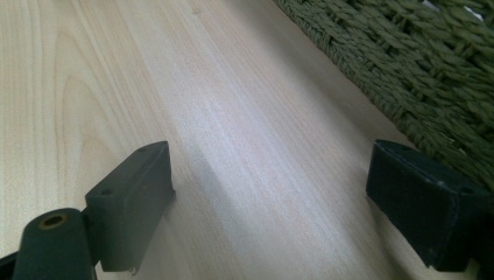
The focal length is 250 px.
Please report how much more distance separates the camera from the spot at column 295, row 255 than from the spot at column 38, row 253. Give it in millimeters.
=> Depth difference is 42 mm.
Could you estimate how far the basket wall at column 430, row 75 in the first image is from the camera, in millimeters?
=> The depth is 89 mm.
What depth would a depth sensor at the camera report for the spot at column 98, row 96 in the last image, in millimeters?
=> The camera is 128 mm from the spot at column 98, row 96 in the last image.
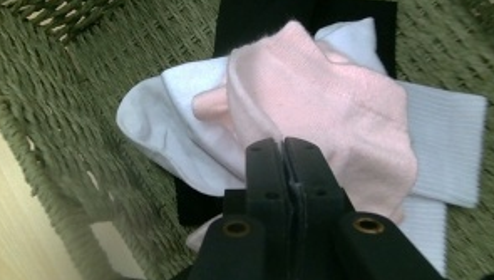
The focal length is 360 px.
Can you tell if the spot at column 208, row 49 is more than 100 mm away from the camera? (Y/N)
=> Y
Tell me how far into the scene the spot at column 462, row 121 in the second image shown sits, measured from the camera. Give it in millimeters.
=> 222 mm, roughly.
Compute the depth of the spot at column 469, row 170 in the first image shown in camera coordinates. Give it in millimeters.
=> The camera is 90 mm from the spot at column 469, row 170 in the first image shown.
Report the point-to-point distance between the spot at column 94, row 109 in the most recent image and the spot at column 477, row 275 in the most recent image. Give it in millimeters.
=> 271 mm or so.
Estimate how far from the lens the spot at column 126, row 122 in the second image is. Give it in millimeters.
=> Depth: 225 mm.
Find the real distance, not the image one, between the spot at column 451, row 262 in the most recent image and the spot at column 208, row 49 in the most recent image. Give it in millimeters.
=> 212 mm
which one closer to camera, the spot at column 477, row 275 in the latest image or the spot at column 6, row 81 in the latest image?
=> It's the spot at column 6, row 81 in the latest image.
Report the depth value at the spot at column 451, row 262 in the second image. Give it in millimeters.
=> It's roughly 222 mm from the lens.
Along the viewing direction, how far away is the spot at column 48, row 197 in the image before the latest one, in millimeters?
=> The camera is 103 mm from the spot at column 48, row 197 in the image before the latest one.
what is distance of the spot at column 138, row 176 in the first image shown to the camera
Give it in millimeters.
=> 69 mm, roughly.
